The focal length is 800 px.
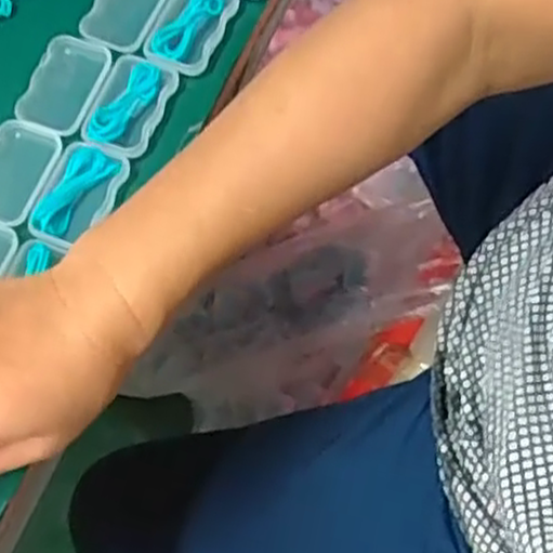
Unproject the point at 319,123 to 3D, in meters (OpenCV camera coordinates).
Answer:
(0.017, -0.062, 0.324)

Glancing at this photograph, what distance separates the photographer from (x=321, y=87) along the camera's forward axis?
324 mm

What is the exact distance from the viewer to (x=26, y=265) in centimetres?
38.7

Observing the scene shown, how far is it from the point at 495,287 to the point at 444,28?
0.177 meters

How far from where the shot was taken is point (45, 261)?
0.384 meters

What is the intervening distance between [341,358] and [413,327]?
1.050 feet

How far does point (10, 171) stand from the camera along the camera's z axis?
1.404 feet

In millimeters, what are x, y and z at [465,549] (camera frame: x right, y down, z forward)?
(106, 153, 449)

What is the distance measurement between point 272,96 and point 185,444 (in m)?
0.337

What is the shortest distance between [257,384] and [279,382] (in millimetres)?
27

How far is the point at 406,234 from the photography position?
0.851 meters

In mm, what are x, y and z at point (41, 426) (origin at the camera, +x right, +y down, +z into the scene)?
(-92, 59, 309)

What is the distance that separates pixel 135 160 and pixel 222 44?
8.2 centimetres

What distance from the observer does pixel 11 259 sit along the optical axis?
395 mm

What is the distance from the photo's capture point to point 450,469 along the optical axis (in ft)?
1.467

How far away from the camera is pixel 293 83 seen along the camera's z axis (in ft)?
1.087

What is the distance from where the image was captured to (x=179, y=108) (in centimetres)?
42.2

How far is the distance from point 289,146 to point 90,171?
128 mm
